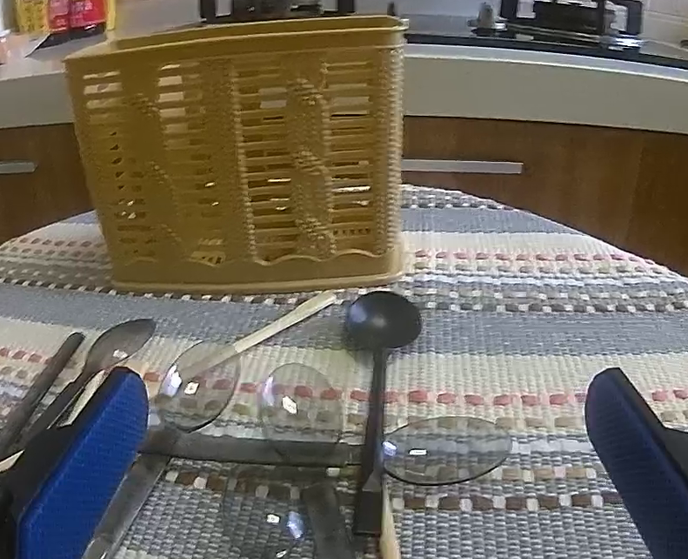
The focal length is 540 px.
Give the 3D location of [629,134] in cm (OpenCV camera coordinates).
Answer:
(26.0, -12.8, 42.5)

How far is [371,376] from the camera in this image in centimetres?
25.2

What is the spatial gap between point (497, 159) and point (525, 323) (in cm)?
21.8

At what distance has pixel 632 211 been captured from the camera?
0.470 meters

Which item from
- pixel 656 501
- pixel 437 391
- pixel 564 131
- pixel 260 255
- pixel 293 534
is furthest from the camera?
pixel 564 131

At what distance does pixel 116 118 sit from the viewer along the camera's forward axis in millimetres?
259

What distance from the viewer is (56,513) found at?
0.231 ft

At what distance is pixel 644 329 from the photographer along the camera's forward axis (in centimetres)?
26.2

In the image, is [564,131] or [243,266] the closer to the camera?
[243,266]

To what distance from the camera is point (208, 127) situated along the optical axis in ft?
0.850

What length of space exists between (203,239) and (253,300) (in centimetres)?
4.5

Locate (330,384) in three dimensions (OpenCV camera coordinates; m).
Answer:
(-0.006, 0.049, 0.249)

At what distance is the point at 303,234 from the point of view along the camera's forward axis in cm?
29.5

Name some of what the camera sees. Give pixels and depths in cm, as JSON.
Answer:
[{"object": "black spoon", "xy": [378, 369], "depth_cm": 25.1}]

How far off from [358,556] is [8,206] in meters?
0.539

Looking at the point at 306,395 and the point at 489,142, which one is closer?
the point at 306,395

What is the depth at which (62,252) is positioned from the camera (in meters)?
0.364

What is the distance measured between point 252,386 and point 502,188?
1.023ft
